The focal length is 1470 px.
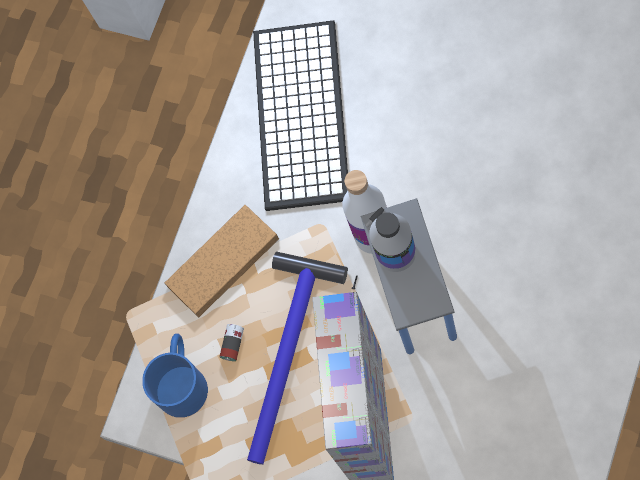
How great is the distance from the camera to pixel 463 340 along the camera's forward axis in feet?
6.993

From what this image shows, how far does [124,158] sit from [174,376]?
46.02 inches

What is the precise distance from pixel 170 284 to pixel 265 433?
272 millimetres

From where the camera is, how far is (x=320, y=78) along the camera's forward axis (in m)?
2.278

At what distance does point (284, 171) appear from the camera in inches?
88.07

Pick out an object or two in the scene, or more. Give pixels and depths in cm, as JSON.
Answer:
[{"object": "box", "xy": [352, 388], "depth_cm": 182.7}, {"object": "bottle", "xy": [392, 242], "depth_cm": 189.4}]

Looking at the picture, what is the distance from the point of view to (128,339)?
3120 millimetres

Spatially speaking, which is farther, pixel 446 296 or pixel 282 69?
pixel 282 69

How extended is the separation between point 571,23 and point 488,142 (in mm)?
232

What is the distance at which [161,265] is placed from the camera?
124.51 inches

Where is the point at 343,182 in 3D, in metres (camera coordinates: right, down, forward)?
(0.035, -0.087, 2.221)

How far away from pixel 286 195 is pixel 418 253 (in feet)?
1.020

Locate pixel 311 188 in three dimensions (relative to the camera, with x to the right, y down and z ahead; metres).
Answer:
(-0.013, -0.078, 2.222)

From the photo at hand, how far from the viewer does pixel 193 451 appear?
7.009 ft

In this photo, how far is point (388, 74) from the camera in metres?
2.282

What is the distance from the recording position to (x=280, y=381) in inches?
83.71

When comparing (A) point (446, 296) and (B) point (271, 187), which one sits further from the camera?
(B) point (271, 187)
